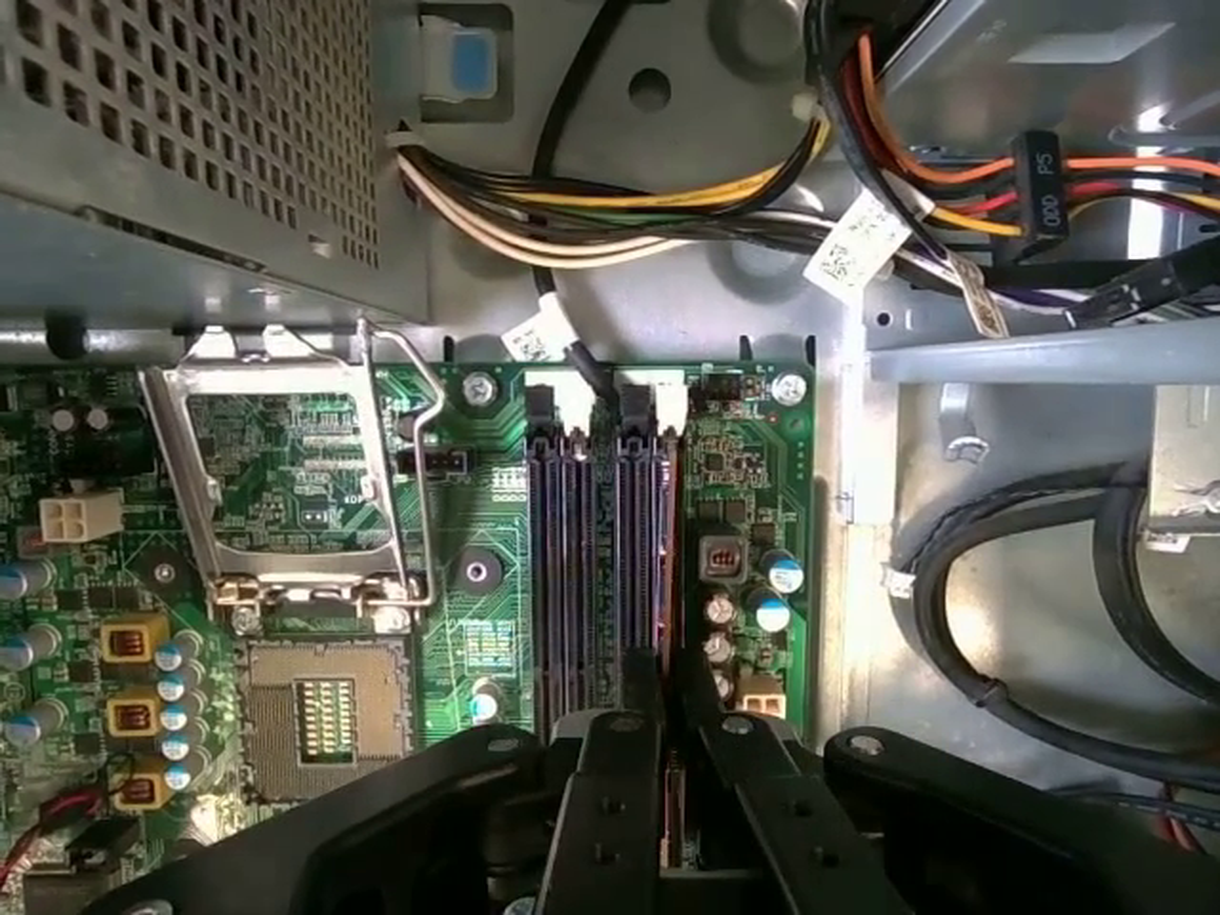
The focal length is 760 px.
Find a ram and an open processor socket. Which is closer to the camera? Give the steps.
Ram: at (668, 553), depth ≈ 16.2 cm
Open processor socket: at (325, 715), depth ≈ 18.4 cm
Depths: 16.2 < 18.4
Closer to the camera: ram
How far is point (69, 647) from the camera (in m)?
0.181
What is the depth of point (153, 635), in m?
0.175
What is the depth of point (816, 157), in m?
0.160
